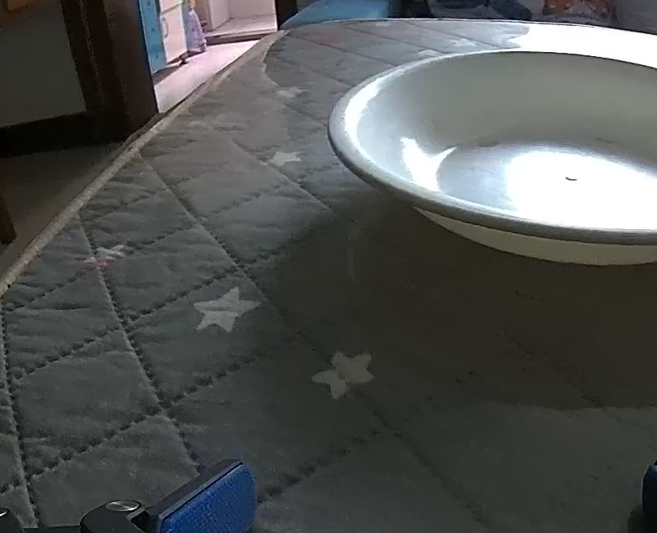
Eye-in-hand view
Query: What's the length of the vector from the spot at pixel (x=199, y=205) to the spot at pixel (x=141, y=348), in m?
Result: 0.107 metres
Query: What's the 3D distance the spot at pixel (x=123, y=159) to the spot at pixel (x=424, y=344), in m?
Result: 0.263 metres
Query: How far is it from the spot at pixel (x=376, y=349) over to the spot at pixel (x=596, y=183), in m?
Result: 0.146 metres
Query: Is the spot at pixel (x=424, y=344) farther from the camera than the spot at pixel (x=199, y=205)?
Result: no
